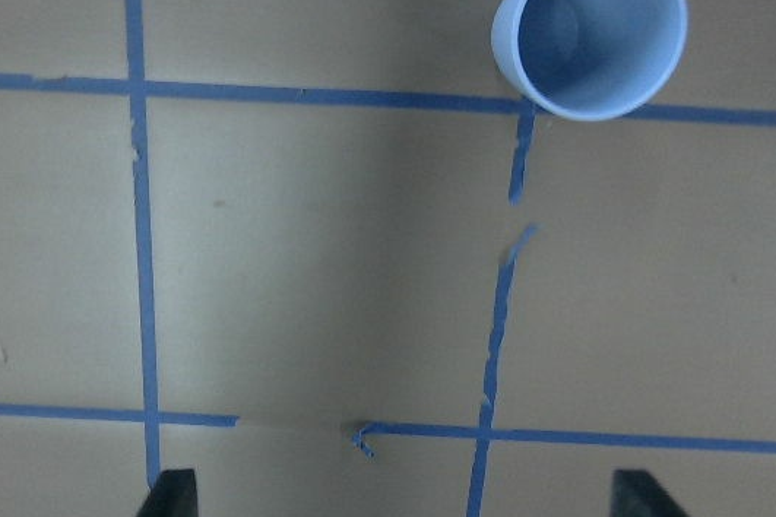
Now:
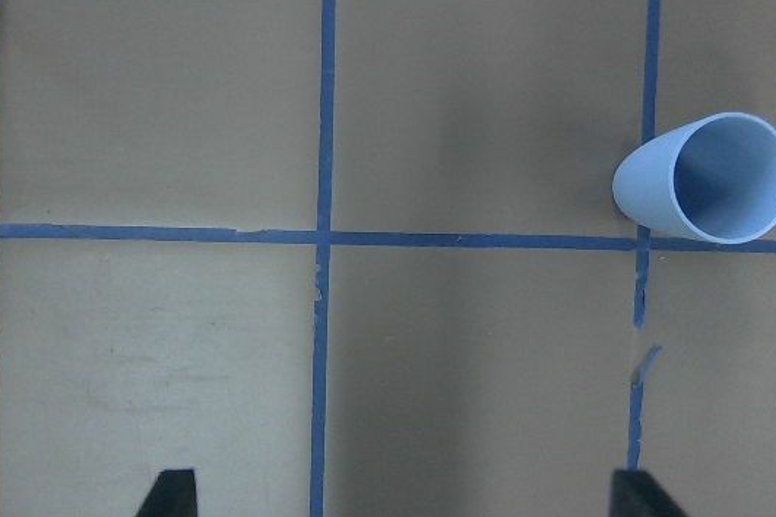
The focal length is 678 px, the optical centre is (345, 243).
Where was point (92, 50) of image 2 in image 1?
out of view
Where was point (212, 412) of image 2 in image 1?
[31, 277]
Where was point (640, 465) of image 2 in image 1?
[504, 350]
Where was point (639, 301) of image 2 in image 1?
[515, 173]
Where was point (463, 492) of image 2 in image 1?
[307, 368]
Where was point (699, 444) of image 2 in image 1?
[569, 331]
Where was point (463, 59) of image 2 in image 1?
out of view
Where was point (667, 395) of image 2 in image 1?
[538, 278]
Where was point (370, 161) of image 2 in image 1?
out of view
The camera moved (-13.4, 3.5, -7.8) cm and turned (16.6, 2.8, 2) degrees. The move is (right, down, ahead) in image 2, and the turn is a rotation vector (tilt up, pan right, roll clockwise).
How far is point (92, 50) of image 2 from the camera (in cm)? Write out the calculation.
Match in image 1: out of view, so can't triangulate
Depth by eye ≈ 48.5 cm
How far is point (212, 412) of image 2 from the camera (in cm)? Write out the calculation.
Match in image 1: (31, 277)
Lens distortion: small
With the camera's turn undone = (31, 277) rotated by (-16.6, -2.8, -2) degrees = (-27, 499)
Shift in x = -27 - 212 = -239 px
Pixels from centre = -27 - 345 = -372 px
Depth = (focal length × move right - pixels from centre × move ahead) / shift = (678 × (-13.4) - (-372) × (-7.8)) / (-239) = (-9085.2 - 2901.6) / (-239) = -11986.8 / (-239) = 50.2 cm
